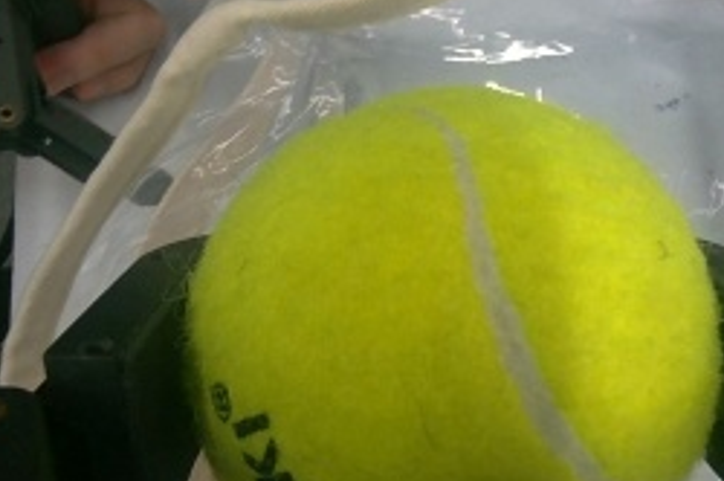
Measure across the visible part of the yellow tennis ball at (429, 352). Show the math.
True size ≈ 6.5 cm
Edge pixels: (192, 352), (719, 352)
Size in pixels = 719 - 192 = 527 px
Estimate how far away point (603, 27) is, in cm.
29.6
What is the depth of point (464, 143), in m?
0.074
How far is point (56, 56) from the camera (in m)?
0.248
